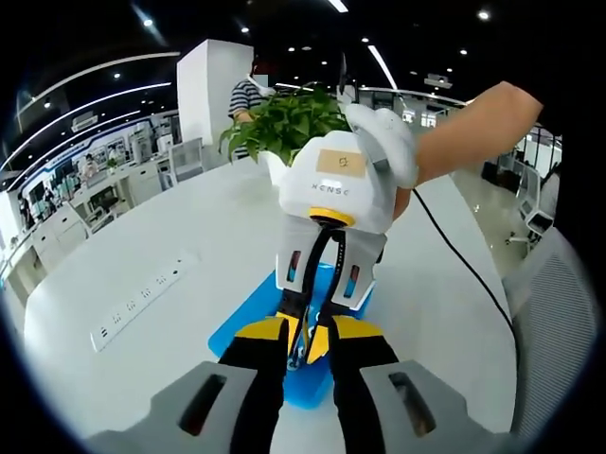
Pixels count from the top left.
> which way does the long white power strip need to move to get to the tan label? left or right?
Right
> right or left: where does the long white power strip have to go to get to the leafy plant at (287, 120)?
Right
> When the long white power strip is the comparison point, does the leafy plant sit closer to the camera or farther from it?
Farther
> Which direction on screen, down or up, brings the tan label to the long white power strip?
Down
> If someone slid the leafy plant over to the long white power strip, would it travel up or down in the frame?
Down
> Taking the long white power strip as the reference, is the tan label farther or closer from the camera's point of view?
Closer
